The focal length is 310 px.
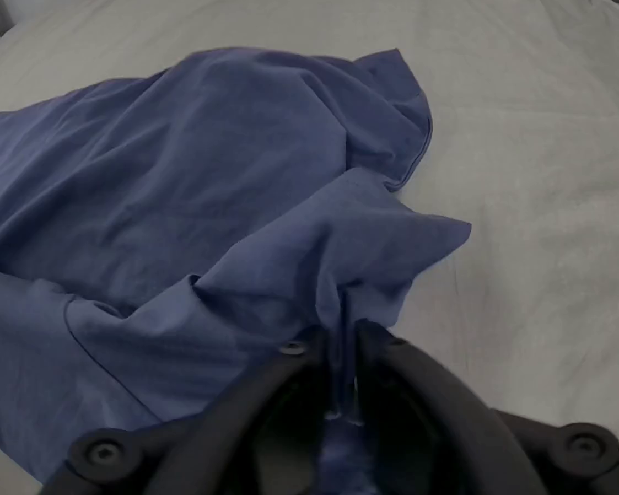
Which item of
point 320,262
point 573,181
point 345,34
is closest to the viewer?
point 320,262

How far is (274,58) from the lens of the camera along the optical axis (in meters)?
0.181

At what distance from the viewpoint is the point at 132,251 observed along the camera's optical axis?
16.7 cm

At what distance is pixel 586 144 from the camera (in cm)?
16.5

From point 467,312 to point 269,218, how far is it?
0.112 metres

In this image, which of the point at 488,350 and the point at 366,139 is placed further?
the point at 366,139

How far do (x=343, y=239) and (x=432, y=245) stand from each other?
44 mm

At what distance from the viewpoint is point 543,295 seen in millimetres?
139

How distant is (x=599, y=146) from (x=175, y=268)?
0.308m

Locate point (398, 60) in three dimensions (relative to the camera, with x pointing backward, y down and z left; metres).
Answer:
(-0.200, -0.140, -0.066)

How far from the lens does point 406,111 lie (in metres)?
0.182

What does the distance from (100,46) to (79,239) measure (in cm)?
34.0

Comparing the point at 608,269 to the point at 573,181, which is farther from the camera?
the point at 573,181

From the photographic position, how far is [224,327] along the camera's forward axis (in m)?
0.136

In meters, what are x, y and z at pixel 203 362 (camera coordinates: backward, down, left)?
(-0.137, 0.055, 0.050)

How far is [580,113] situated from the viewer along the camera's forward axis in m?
0.177

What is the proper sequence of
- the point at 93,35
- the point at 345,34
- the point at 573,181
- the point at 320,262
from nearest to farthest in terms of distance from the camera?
the point at 320,262 < the point at 573,181 < the point at 345,34 < the point at 93,35

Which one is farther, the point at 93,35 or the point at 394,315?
the point at 93,35

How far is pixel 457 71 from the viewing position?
0.694 feet

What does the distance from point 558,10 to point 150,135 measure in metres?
0.542

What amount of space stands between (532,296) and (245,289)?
146 millimetres

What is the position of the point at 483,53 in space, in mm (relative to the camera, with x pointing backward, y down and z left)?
(-219, -175, -160)

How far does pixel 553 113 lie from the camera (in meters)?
0.181
